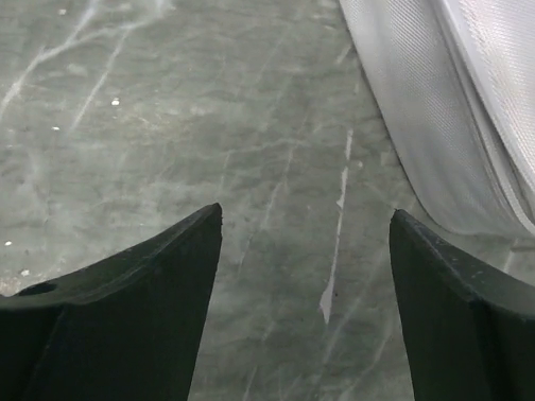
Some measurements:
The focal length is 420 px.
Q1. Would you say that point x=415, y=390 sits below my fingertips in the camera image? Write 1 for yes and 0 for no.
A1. 1

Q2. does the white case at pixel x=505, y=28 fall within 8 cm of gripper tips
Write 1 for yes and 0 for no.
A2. 0

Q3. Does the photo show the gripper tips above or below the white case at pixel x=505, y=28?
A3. below

